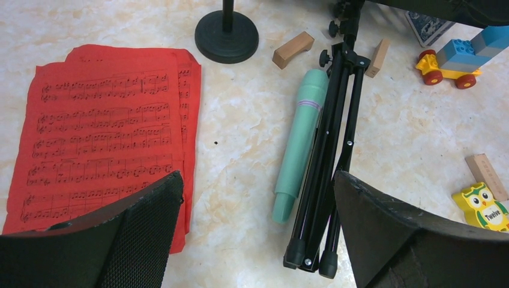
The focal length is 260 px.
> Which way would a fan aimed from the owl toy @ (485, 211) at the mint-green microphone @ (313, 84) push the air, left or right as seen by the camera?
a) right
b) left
b
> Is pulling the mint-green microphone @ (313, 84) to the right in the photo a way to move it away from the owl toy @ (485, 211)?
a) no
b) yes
a
